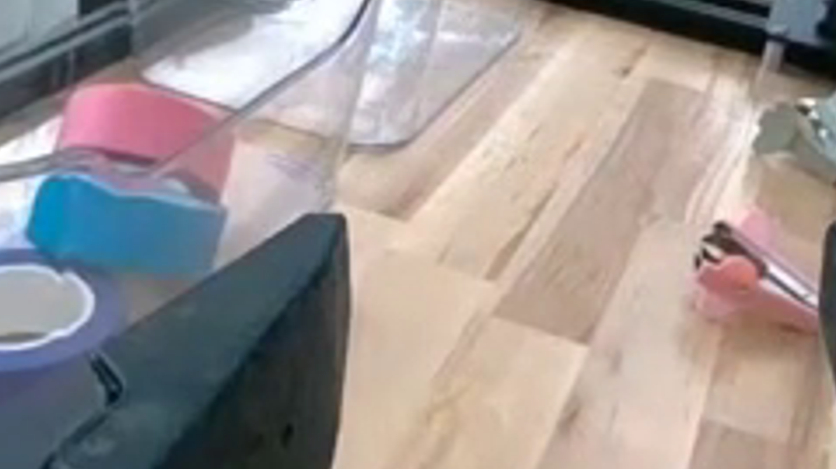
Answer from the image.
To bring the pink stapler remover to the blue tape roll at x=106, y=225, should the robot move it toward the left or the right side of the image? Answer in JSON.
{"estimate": "left"}
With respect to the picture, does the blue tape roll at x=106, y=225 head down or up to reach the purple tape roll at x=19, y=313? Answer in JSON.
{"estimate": "down"}
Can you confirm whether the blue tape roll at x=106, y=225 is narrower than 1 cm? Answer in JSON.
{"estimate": false}
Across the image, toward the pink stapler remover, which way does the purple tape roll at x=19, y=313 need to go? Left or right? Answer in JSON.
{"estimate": "right"}
